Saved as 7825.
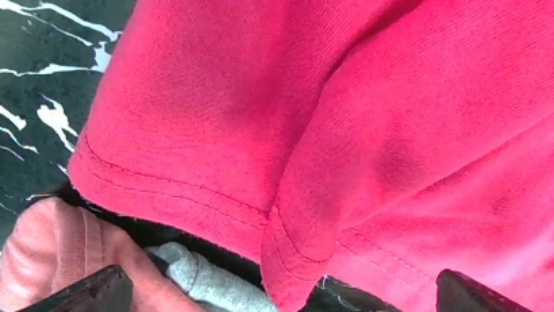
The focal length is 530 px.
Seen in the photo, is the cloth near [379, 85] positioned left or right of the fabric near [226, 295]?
right

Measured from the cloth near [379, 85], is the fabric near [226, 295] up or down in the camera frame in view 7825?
down

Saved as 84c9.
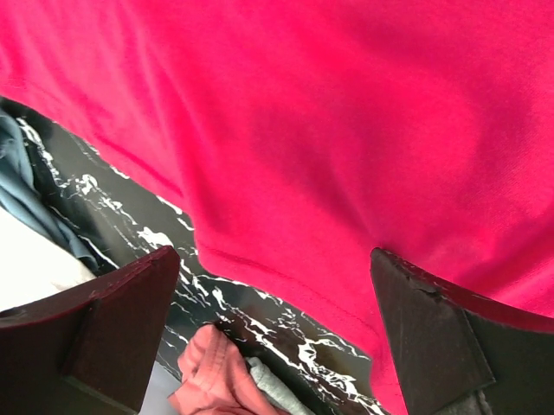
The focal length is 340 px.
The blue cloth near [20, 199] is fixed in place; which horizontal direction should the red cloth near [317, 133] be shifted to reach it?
left

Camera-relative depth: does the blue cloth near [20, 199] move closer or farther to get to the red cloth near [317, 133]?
closer

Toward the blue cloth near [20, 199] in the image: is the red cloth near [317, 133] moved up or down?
down

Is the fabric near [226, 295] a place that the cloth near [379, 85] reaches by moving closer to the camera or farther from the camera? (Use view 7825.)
farther

